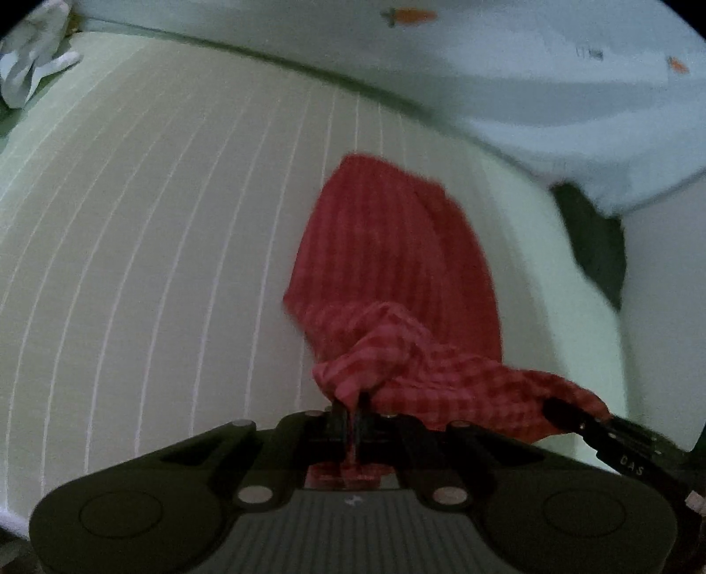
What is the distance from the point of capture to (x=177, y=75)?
0.984 feet

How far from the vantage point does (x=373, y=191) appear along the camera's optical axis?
0.295 metres

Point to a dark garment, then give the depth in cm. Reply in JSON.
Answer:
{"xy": [595, 239], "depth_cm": 57.1}

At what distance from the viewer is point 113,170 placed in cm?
22.2

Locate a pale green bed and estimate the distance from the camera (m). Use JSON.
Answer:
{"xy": [154, 221], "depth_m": 0.227}

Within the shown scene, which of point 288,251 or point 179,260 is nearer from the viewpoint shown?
point 179,260

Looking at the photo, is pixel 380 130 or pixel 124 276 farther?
pixel 380 130

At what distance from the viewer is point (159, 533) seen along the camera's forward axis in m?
0.038

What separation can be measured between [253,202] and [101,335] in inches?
6.99

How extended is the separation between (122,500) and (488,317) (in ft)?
1.098

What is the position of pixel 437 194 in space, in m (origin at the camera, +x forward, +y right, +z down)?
(0.343, 0.089, -0.124)

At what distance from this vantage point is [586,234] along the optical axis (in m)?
0.568

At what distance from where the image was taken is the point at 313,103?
0.382m

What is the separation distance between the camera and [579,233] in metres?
0.583

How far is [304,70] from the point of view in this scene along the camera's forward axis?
0.398m

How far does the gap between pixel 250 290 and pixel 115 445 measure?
15.8 cm

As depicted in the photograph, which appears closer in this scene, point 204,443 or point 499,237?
point 204,443

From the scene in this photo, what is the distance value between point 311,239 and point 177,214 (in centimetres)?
12.1

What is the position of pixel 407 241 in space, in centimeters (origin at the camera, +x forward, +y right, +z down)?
(28.0, 4.4, -5.6)
